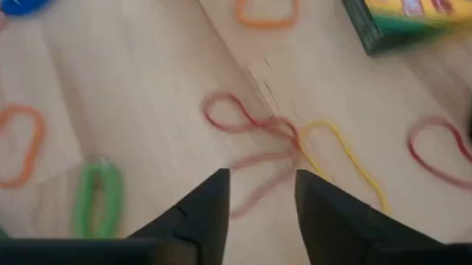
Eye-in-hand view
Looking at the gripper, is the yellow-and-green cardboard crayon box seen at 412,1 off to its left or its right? Right
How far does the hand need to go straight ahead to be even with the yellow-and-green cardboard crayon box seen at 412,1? 13.8 centimeters
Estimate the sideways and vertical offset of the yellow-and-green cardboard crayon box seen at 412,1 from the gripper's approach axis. 11.4 centimeters right; 6.8 centimeters up
